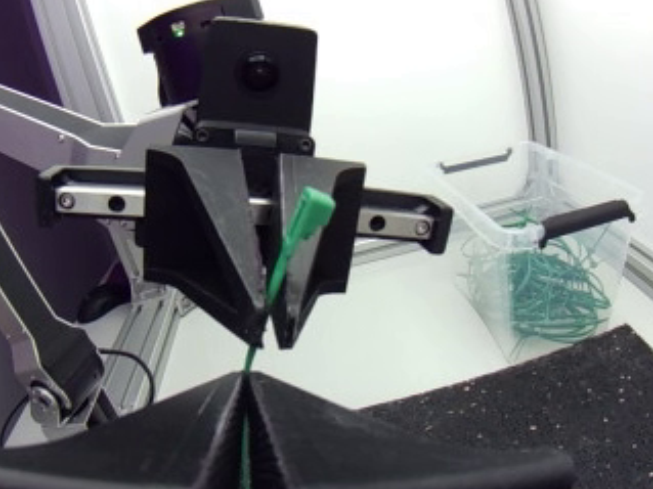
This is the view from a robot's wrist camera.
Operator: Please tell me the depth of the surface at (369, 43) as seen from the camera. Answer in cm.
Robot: 70.0 cm
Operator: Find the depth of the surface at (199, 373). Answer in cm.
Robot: 58.9 cm
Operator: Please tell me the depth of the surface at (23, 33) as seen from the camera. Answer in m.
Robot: 1.822 m
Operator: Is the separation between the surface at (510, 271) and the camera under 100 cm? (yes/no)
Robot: yes
